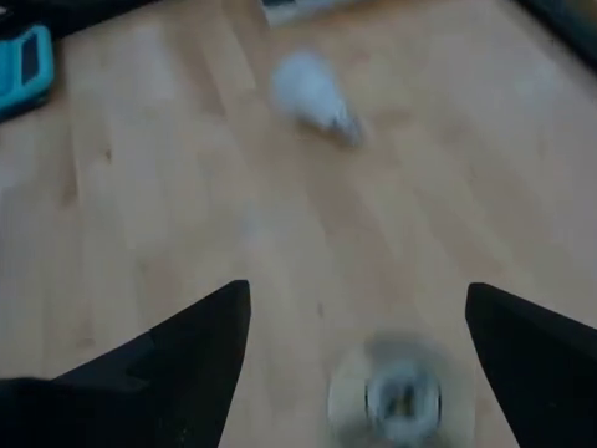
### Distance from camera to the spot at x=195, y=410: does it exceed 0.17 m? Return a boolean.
False

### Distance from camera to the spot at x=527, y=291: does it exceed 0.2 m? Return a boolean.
True

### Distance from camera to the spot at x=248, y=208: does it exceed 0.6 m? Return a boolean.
False

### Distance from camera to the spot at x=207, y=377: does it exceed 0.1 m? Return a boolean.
False

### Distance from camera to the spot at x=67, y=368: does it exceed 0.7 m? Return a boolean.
False

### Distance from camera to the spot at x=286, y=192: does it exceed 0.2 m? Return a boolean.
True

